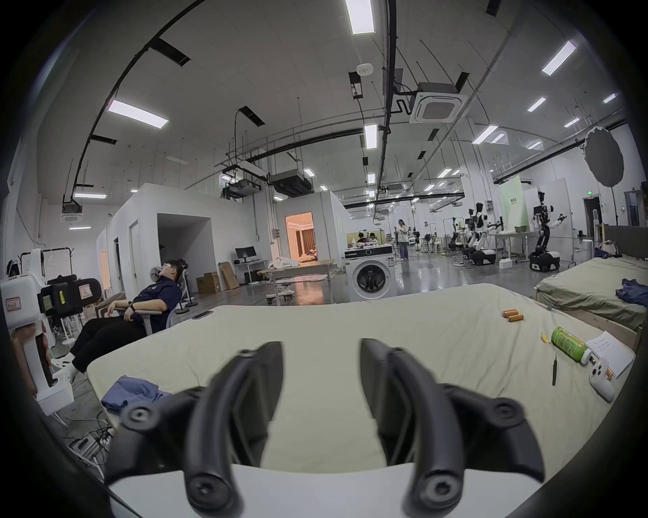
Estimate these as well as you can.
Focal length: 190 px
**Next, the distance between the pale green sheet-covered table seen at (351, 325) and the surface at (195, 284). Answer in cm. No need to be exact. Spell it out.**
six hundred sixty-three centimetres

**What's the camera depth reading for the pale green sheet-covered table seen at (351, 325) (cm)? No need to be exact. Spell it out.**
eighty-two centimetres

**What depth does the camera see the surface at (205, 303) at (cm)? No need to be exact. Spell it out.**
three hundred ninety-seven centimetres

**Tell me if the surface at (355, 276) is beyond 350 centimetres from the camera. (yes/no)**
no

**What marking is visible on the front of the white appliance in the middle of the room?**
The front bears a large, dark circular door.

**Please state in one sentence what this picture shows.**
The picture shows a robotic gripper's view across a pale, sheet-covered surface in a spacious room containing equipment, machines and a few people.

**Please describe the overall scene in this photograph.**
The photograph shows a large, brightly lit indoor workspace, with a surface covered in a pale green sheet in the foreground and two dark gripper fingers reaching over it. A person in dark clothing reclines in a chair on the left, and several small items lie on the right side of the sheet. A white front-loading washing machine, several robot-like machines and other equipment stand farther back.

